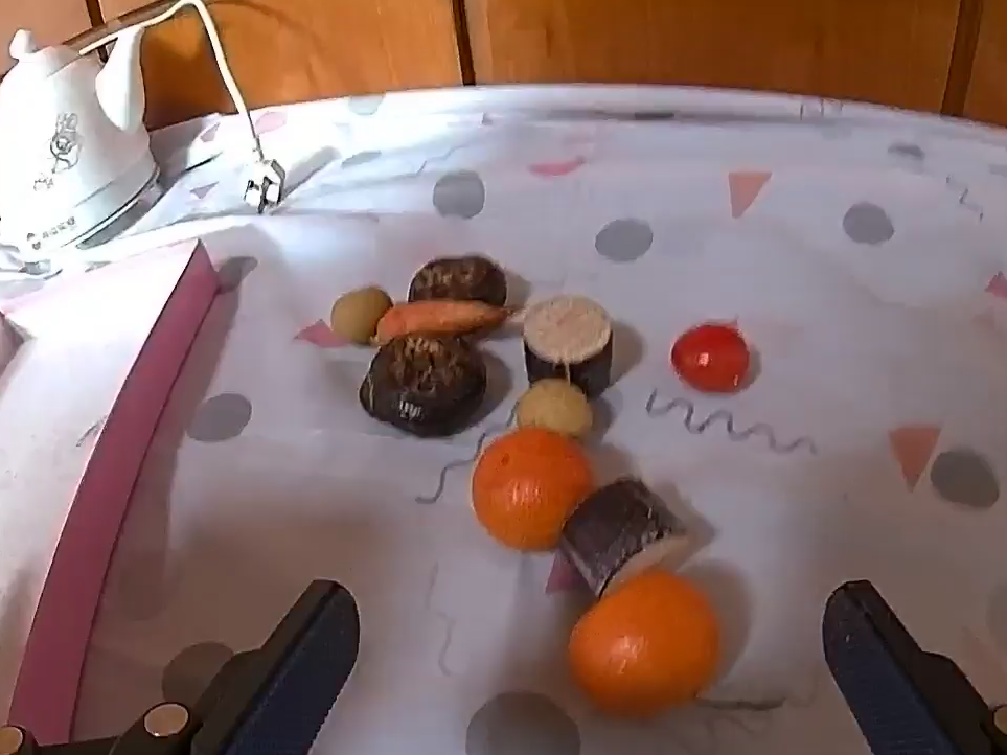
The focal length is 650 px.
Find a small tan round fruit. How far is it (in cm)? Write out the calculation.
Pixel: (553, 406)
Opposite edges: (520, 398), (592, 414)
Apparent span = √((592 - 520)² + (414 - 398)²) = 74 px
Physical span ≈ 2.7 cm
Distance from the camera = focal length · physical span / apparent span = 650 · 2.7 / 74 = 23.7 cm
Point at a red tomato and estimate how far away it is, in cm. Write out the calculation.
Pixel: (710, 355)
Opposite edges: (671, 358), (750, 358)
Apparent span = 750 - 671 = 79 px
Physical span ≈ 3.1 cm
Distance from the camera = focal length · physical span / apparent span = 650 · 3.1 / 79 = 25.5 cm
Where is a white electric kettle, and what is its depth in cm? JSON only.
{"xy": [66, 146], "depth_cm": 33.0}
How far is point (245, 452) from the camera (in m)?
0.230
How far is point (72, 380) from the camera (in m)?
0.265
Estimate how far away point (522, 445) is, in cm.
19.2
